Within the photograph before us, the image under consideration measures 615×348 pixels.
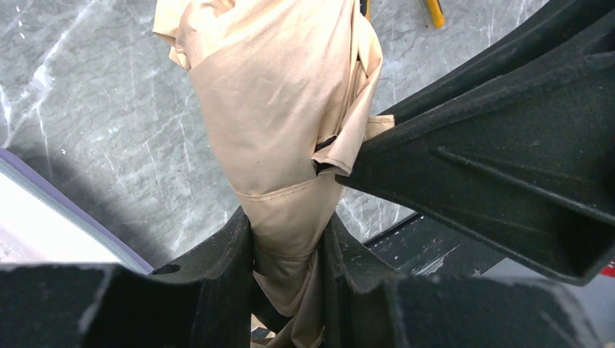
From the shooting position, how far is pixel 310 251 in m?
0.114

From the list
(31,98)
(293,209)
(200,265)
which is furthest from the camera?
(31,98)

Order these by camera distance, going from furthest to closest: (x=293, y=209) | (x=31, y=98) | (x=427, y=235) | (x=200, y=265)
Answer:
(x=427, y=235)
(x=31, y=98)
(x=293, y=209)
(x=200, y=265)

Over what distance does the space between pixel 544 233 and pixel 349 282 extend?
70mm

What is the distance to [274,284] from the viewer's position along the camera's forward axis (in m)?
0.123

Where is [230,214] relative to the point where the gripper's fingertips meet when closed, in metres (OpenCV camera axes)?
(-0.067, 0.019, 0.152)

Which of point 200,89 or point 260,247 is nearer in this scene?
point 200,89

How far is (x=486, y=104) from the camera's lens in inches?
3.27

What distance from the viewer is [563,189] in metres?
0.084

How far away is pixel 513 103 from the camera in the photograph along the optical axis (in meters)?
0.081

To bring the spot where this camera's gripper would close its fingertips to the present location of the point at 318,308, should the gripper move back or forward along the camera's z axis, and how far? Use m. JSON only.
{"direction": "back", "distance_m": 0.032}

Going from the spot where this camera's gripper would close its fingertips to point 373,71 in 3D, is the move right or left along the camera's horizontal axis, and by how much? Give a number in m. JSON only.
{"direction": "right", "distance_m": 0.026}

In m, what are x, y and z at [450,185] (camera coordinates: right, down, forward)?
(0.046, 0.003, 0.101)

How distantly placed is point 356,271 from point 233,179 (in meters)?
0.045

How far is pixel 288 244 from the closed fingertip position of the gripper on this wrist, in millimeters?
40

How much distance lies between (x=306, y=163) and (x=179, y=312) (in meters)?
0.052

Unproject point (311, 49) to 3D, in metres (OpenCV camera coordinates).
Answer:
(0.001, -0.033, 0.081)

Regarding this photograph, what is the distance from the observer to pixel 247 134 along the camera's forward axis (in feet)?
0.281

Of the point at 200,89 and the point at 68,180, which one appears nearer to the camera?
the point at 200,89

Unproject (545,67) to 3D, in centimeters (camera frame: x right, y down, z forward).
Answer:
(5.8, -2.6, 7.5)

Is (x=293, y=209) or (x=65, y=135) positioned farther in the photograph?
(x=65, y=135)

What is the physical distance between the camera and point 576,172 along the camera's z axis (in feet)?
0.281

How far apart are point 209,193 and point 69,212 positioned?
0.109 meters

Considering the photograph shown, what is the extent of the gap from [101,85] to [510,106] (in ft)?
0.947

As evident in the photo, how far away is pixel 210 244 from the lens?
9.7 centimetres

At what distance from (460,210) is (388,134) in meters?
0.035

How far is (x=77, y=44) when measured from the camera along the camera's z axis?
0.248 meters
